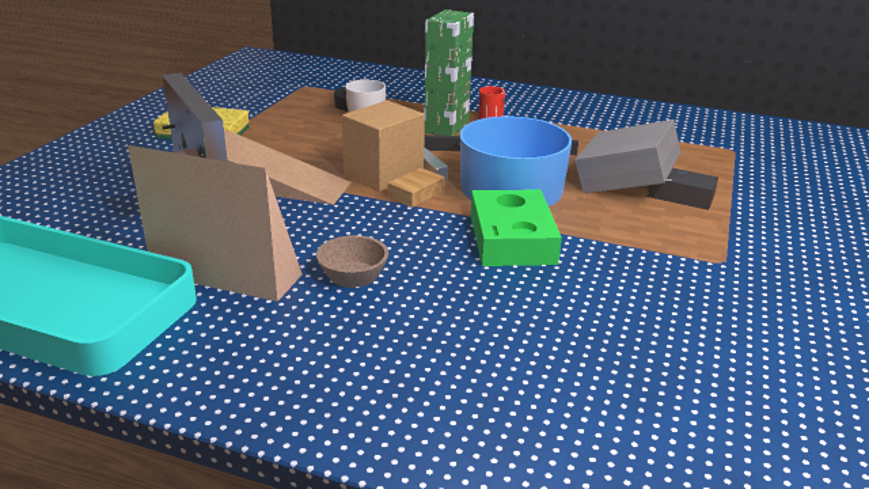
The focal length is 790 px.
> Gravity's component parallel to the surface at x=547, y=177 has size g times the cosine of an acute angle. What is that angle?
3°
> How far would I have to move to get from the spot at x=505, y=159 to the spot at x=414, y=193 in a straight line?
0.111 meters
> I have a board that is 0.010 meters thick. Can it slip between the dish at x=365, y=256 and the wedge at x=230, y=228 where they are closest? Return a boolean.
true
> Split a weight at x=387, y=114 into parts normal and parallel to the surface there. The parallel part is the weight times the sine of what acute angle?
0°
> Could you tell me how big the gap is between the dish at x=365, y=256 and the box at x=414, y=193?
0.119 meters
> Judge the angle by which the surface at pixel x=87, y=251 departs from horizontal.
90°
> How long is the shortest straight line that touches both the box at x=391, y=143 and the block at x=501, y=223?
0.115 meters
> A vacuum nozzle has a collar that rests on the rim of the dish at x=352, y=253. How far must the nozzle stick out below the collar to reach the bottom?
0.022 meters
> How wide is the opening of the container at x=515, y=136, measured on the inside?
0.125 meters
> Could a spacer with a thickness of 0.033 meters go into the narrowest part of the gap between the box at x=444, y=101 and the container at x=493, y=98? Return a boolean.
false
